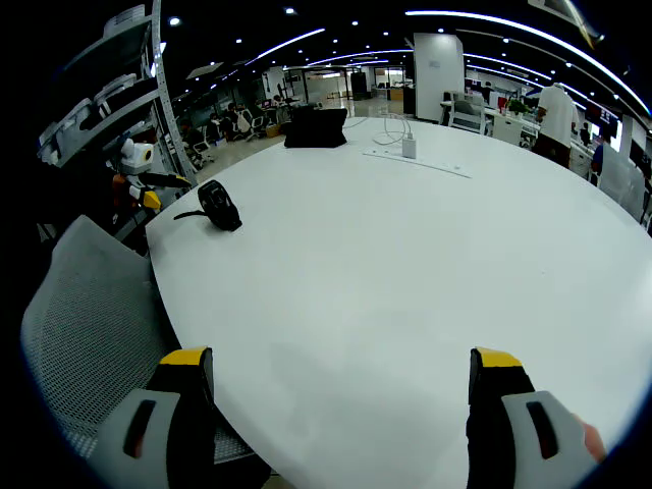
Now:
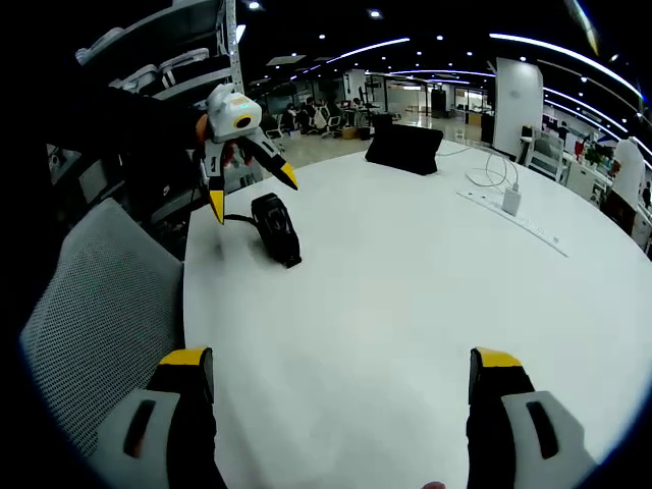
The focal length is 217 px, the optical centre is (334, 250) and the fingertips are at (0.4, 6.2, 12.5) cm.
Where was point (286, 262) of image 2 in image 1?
[231, 227]
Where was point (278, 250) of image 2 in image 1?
[224, 219]
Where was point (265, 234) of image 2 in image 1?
[211, 211]
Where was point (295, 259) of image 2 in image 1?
[237, 223]
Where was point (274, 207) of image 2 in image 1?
[215, 187]
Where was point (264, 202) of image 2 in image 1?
[207, 186]
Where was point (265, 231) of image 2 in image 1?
[211, 207]
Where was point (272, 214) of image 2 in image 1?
[214, 192]
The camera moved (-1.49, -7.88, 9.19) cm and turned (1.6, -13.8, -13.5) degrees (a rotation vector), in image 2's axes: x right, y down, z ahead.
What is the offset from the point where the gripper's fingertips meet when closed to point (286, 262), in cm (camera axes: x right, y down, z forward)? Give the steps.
Same point in image 1: (231, 227)
Lens distortion: too large to triangulate
Depth ≈ 29.9 cm
Right of the camera = (x - centre x) * depth / focal length = (286 - 334) * 29.9 / 217 = -6.6 cm
Down from the camera = (y - centre y) * depth / focal length = (262 - 250) * 29.9 / 217 = 1.7 cm
Offset = (right, down, depth) - fingertips = (-6.6, 1.7, 29.9) - (0.4, 6.2, 12.5) = (-7.0, -4.5, 17.4) cm
Is that point where the fingertips would close? no
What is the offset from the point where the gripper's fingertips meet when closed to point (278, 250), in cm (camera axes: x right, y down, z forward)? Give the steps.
Same point in image 1: (224, 219)
Lens distortion: too large to triangulate
Depth ≈ 29.5 cm
Right of the camera ≈ -7.8 cm
Down from the camera ≈ -0.1 cm
Offset = (right, down, depth) - fingertips = (-7.8, -0.1, 29.5) - (0.4, 6.2, 12.5) = (-8.2, -6.3, 17.0) cm
Is that point where the fingertips would close? no
